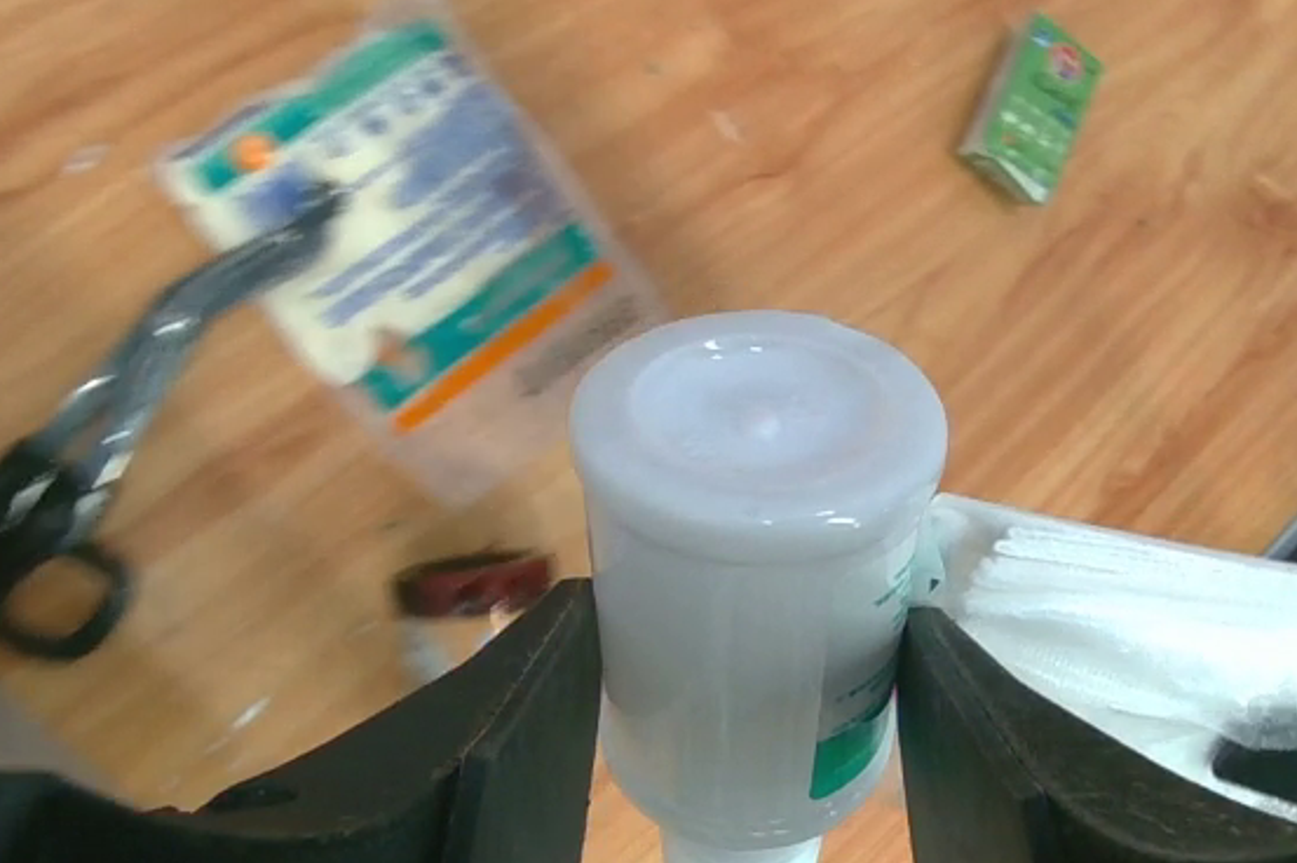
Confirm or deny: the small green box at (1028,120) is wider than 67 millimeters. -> No.
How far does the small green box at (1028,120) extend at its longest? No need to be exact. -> 61 millimeters.
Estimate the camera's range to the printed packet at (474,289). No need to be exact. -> 295 millimeters.
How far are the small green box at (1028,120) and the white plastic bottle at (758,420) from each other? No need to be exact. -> 280 millimeters.
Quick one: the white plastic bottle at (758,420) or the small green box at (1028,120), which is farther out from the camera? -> The small green box.
